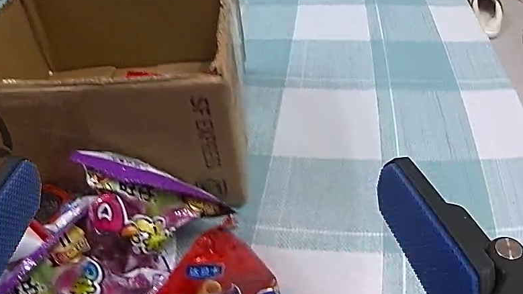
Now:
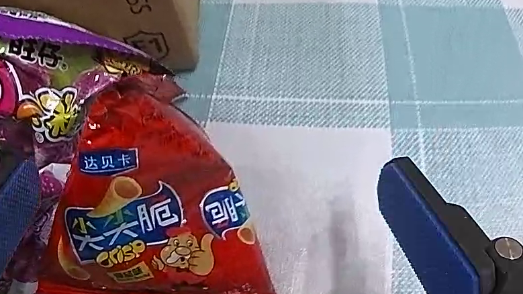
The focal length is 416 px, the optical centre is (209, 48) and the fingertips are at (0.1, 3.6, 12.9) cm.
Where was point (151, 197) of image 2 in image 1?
out of view
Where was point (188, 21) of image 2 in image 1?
[242, 171]
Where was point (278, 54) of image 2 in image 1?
[305, 196]
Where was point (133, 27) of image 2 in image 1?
[205, 176]
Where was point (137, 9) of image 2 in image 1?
[211, 165]
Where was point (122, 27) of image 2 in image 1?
[197, 175]
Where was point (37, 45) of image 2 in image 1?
[138, 185]
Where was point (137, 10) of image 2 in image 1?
[210, 166]
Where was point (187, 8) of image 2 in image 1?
[242, 162]
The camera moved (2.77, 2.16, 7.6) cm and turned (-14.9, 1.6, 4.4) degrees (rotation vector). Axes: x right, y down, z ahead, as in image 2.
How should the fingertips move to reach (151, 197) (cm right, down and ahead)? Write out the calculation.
Match in image 1: out of view, so can't triangulate
Estimated depth: about 11.7 cm
Right of the camera: about -1.7 cm
Down from the camera: about 4.4 cm
Offset = (right, down, depth) - fingertips = (-1.7, 4.4, 11.7) - (0.1, 3.6, 12.9) = (-1.8, 0.8, -1.2) cm
Would closing now pinch that exact spot? yes
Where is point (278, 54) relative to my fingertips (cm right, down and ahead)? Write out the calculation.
Match in image 1: (305, 196)
Lens distortion: too large to triangulate
Estimated depth: about 20.7 cm
Right of the camera = (x - centre x) * depth / focal length = (278 - 209) * 20.7 / 416 = 3.4 cm
Down from the camera = (y - centre y) * depth / focal length = (54 - 48) * 20.7 / 416 = 0.3 cm
Offset = (right, down, depth) - fingertips = (3.4, 0.3, 20.7) - (0.1, 3.6, 12.9) = (3.3, -3.3, 7.8) cm
Would closing now pinch that exact spot? no
